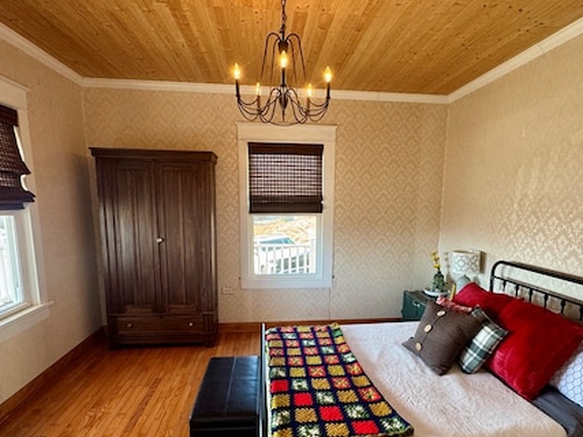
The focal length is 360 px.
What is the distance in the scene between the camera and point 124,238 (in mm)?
3533

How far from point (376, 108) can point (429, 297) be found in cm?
218

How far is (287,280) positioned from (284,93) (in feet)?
8.39

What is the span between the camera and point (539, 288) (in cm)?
261

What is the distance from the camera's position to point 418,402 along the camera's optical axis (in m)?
1.77

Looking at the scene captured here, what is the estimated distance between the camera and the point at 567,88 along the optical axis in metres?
2.57

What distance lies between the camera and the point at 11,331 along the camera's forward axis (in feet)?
8.52

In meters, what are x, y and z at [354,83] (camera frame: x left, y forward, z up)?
(-0.66, 3.90, 1.36)

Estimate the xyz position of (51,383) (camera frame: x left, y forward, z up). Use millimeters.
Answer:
(2035, 2963, -1406)

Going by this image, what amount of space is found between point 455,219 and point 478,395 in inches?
96.5

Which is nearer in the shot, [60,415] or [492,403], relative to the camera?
[492,403]

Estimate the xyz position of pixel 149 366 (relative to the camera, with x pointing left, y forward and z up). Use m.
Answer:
(1.32, 3.25, -1.39)

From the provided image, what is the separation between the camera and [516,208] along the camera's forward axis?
117 inches

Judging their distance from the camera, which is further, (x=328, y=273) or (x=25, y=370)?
(x=328, y=273)

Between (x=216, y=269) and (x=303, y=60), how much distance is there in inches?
85.5

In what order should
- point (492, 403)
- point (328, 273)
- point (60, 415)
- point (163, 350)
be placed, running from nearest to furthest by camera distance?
point (492, 403), point (60, 415), point (163, 350), point (328, 273)

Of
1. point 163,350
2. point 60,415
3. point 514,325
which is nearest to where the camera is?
point 514,325

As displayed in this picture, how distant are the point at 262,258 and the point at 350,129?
179 cm

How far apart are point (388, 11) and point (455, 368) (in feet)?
7.57

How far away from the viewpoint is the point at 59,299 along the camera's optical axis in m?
3.26

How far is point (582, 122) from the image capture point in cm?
242

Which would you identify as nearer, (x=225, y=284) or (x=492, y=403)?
(x=492, y=403)

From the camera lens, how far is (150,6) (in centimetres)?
246
